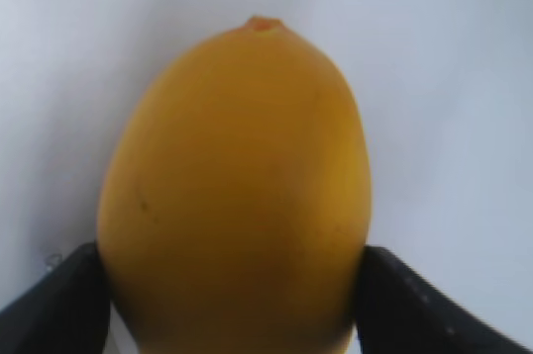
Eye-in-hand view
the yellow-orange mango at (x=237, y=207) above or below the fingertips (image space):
above
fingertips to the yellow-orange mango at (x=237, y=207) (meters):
0.04
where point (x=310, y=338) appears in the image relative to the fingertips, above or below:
below
